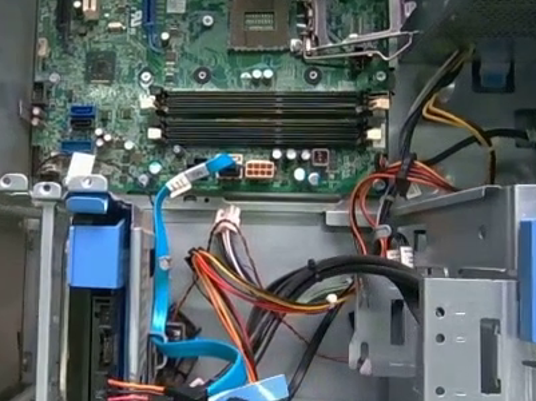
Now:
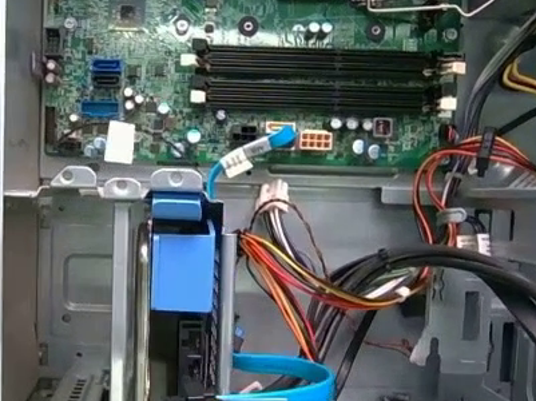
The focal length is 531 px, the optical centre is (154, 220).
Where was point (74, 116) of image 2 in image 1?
[54, 153]
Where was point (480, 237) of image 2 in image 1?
[403, 249]
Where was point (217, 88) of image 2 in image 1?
[174, 127]
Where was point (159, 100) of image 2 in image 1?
[126, 139]
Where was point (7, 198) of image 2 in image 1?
out of view
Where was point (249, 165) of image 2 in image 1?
[191, 187]
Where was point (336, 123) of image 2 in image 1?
[276, 154]
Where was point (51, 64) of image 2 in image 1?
[36, 110]
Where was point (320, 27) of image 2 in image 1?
[262, 73]
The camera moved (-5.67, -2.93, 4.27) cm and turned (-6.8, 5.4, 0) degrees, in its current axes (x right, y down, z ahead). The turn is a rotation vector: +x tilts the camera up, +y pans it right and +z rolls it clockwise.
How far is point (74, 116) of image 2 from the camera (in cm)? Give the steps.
Same point in image 1: (54, 153)
Lens distortion: small
Without the rotation = (54, 153) rotated by (6.8, -5.4, 0) degrees = (-2, 85)
Shift in x = -2 − 74 = -76 px
Pixels from centre = -2 − 154 = -156 px
Depth = (focal length × move right − pixels from centre × move ahead) ÷ shift = (531 × (-5.67) − (-156) × 4.27) ÷ (-76) = (-3010.77 − (-666.12)) ÷ (-76) = -2344.65 ÷ (-76) = 30.9 cm
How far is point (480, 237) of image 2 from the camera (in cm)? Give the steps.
Same point in image 1: (403, 249)
Lens distortion: small
Without the rotation = (403, 249) rotated by (6.8, -5.4, 0) degrees = (344, 186)
Shift in x = 344 − 480 = -136 px
Pixels from centre = 344 − 154 = 190 px
Depth = (focal length × move right − pixels from centre × move ahead) ÷ shift = (531 × (-5.67) − 190 × 4.27) ÷ (-136) = (-3010.77 − 811.3) ÷ (-136) = -3822.07 ÷ (-136) = 28.1 cm
